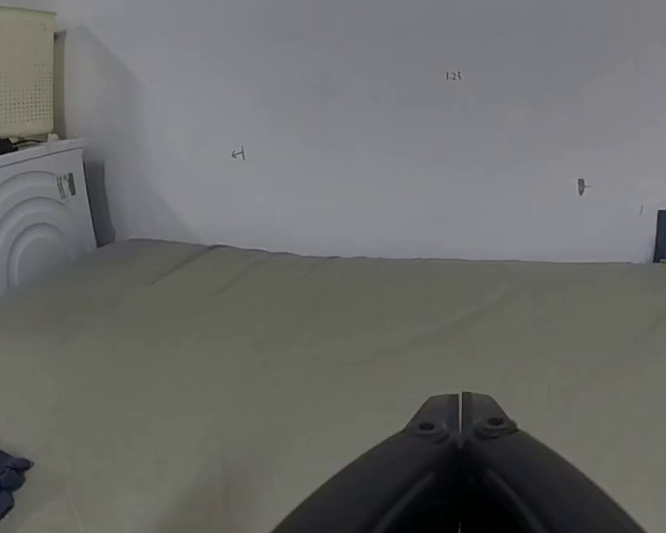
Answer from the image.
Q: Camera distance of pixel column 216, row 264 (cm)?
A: about 120.0 centimeters
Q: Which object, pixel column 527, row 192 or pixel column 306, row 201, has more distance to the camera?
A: pixel column 306, row 201
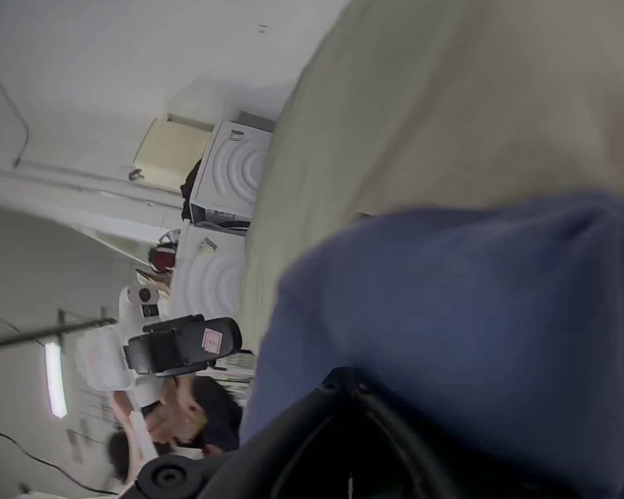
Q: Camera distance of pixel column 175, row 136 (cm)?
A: about 151.8 centimeters
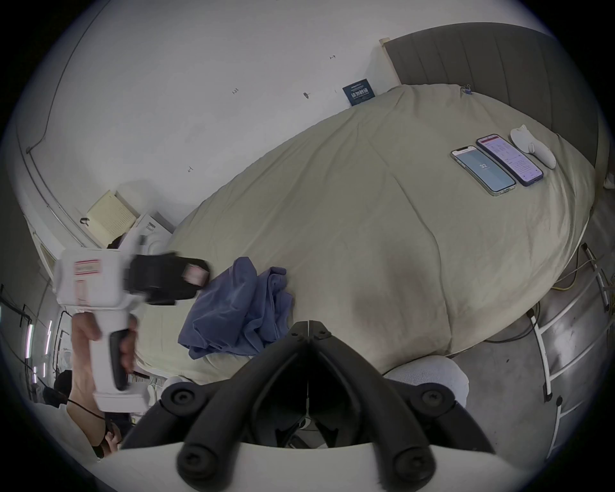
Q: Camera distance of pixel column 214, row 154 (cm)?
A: about 108.6 centimeters
